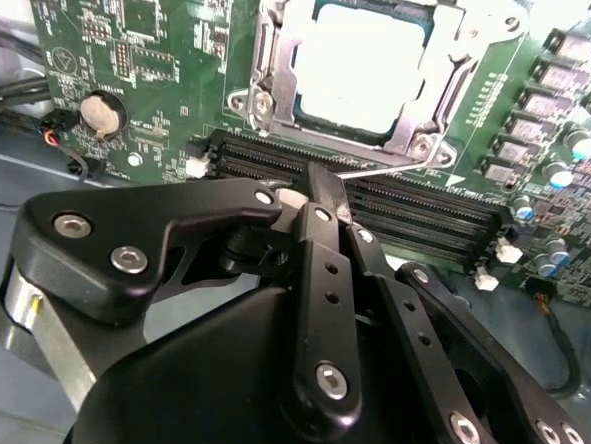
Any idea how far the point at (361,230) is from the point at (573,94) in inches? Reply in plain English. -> Straight line: 3.8 in.
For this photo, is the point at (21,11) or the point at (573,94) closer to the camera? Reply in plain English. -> The point at (573,94) is closer to the camera.
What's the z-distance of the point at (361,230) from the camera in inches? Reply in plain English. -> That's 5.3 in.
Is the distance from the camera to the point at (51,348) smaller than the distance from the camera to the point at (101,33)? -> yes
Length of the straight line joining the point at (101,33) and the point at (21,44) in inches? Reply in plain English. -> Around 2.5 in, point to point.
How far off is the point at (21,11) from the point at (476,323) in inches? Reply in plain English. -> That's roughly 9.3 in.
